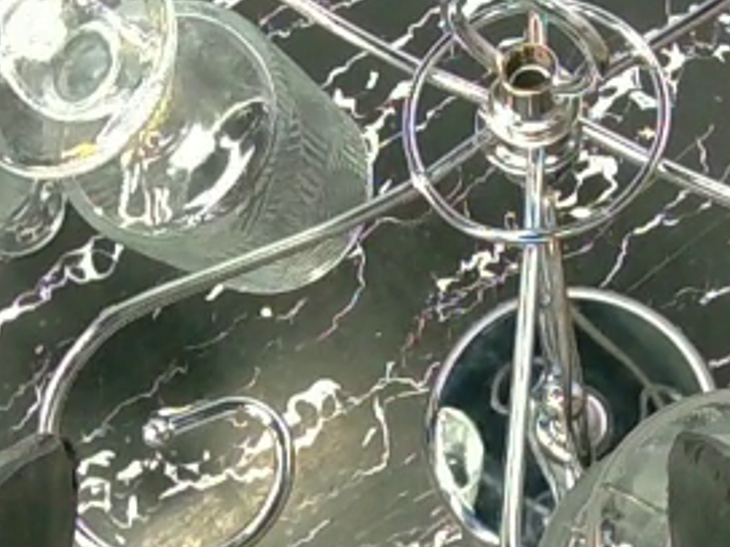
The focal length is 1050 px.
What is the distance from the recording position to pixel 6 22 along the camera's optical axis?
24.1 centimetres

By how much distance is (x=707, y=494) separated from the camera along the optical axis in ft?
0.423

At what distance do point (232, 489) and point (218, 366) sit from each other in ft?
0.223

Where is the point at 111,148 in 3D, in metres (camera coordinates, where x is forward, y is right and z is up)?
(0.235, -0.056, 0.027)

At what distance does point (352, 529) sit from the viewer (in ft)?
1.718

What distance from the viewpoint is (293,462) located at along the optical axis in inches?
21.28

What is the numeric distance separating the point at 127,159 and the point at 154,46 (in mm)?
28

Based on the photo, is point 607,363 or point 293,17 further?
point 293,17

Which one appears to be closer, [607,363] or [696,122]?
[607,363]

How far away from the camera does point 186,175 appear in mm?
258

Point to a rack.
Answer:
(283,245)

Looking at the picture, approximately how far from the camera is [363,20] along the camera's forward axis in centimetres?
63.2

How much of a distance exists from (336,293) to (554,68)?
37.1 centimetres

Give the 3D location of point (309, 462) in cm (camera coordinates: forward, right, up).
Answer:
(54.1, -2.8, -9.8)

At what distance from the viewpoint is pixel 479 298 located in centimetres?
55.5

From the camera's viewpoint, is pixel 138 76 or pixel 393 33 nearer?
pixel 138 76

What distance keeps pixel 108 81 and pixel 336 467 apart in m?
0.334

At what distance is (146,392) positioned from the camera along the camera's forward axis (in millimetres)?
573
